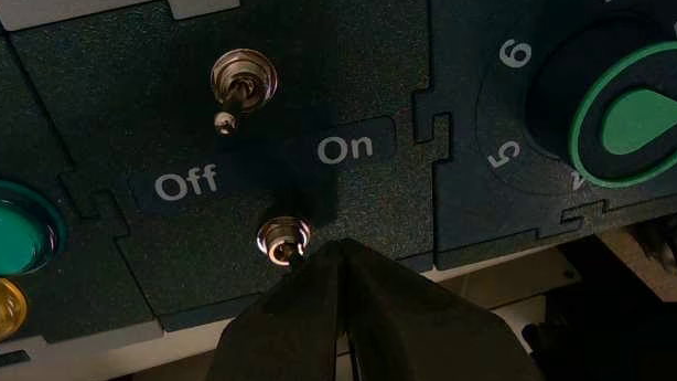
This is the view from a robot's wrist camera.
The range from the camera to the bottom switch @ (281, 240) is 14.5 cm.
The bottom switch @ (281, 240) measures 1.7 cm across.
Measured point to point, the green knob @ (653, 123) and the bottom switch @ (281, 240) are 10.6 cm apart.
